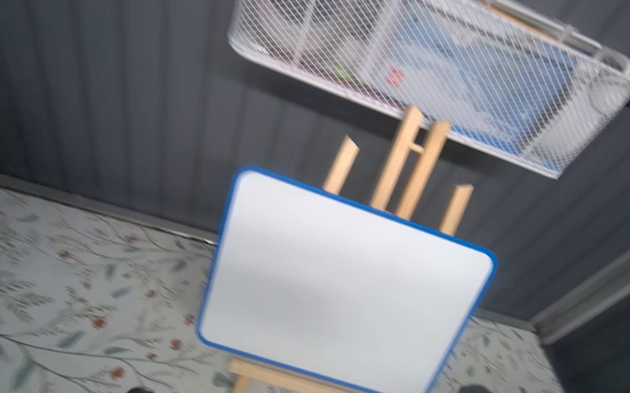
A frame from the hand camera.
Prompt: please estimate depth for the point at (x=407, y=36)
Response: Approximately 32.0 cm.

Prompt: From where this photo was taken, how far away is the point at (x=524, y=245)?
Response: It's roughly 60.8 cm from the lens.

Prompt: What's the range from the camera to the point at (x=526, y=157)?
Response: I'd say 36.8 cm.

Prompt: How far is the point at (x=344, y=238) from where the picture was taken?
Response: 34.0 cm from the camera.

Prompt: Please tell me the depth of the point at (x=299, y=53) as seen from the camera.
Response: Somewhere near 32.6 cm.

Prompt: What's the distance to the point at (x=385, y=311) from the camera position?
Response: Its depth is about 36.1 cm.

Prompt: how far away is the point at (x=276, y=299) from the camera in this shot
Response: I'd say 35.3 cm.

